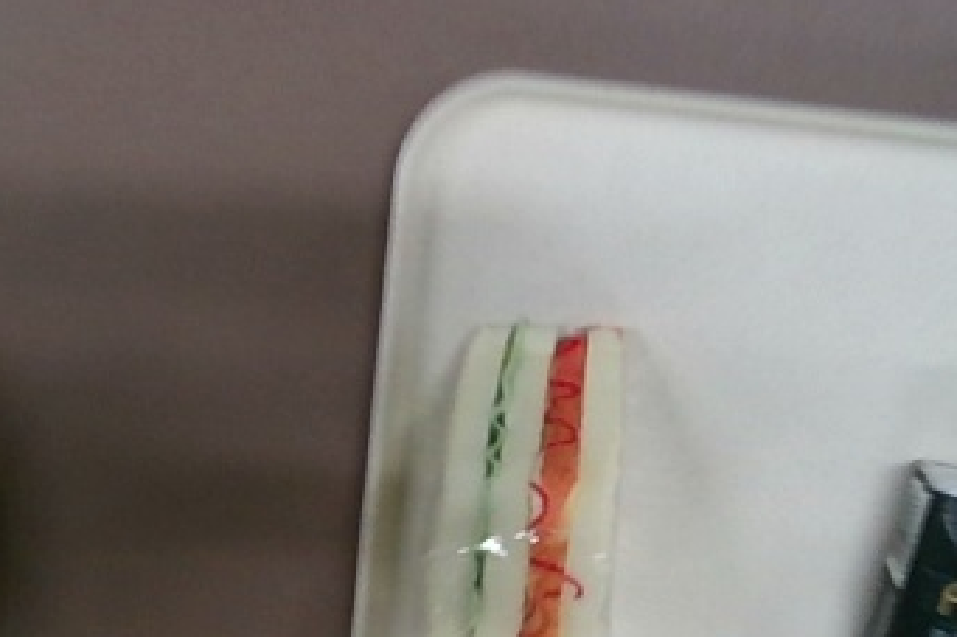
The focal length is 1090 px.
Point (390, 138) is 0.0 cm above the tabletop.
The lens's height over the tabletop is 34.1 cm.
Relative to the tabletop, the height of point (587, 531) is 5.9 cm.
